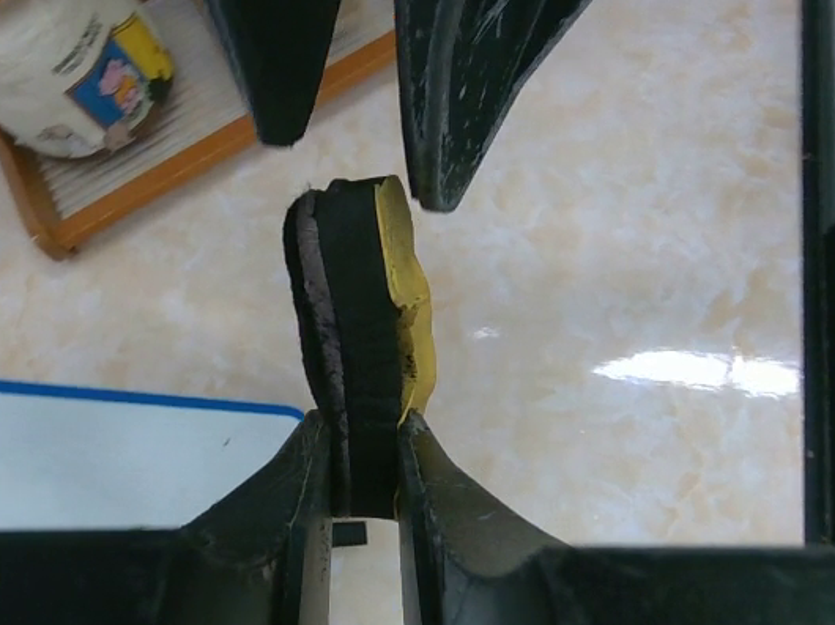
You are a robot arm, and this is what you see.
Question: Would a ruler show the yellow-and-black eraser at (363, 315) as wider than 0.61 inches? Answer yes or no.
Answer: yes

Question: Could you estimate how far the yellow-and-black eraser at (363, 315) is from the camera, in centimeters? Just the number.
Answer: 11.8

